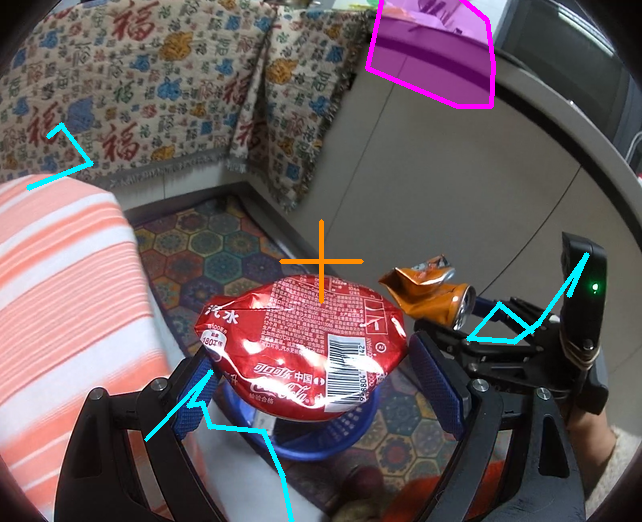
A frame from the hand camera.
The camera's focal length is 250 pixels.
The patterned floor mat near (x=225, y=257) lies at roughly 31.1 inches from the camera.
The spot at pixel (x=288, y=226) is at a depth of 33.7 inches.
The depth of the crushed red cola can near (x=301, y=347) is 3.8 inches.
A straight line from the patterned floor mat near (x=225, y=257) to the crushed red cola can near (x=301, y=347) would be 30.0 inches long.
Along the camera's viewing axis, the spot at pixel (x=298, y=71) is 20.2 inches out.
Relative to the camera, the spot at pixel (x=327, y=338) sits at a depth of 4.0 inches.
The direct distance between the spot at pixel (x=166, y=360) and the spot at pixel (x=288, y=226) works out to 29.5 inches.
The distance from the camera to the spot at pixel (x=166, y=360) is 5.2 inches.
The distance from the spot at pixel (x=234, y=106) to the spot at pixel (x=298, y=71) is 10.2 inches.
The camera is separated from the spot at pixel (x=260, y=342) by 3.7 inches.
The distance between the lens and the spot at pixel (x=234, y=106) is 25.6 inches.
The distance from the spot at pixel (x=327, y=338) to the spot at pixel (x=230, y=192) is 39.8 inches.
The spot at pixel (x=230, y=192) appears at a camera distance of 38.3 inches.
